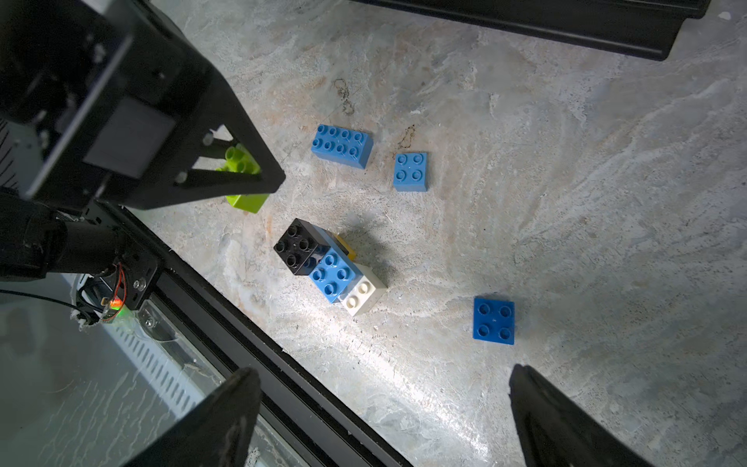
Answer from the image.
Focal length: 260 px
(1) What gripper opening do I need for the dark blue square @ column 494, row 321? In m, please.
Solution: about 0.032 meters
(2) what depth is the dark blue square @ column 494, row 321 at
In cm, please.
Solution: about 21.9 centimeters
